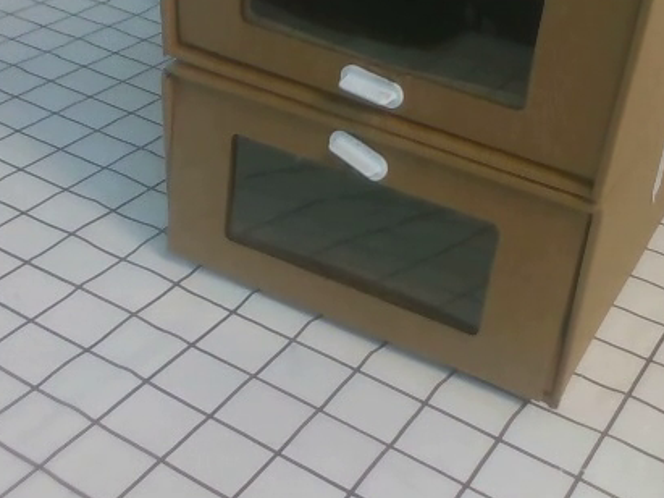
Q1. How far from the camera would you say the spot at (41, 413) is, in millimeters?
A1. 565 mm

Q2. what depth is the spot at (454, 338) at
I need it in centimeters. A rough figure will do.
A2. 59 cm

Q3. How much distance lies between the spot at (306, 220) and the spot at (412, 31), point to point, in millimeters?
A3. 149 mm

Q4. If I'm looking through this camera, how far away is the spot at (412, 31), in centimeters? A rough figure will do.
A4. 51 cm

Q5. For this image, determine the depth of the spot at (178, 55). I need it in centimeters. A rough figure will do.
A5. 60 cm

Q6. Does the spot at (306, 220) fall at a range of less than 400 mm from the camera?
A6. nope

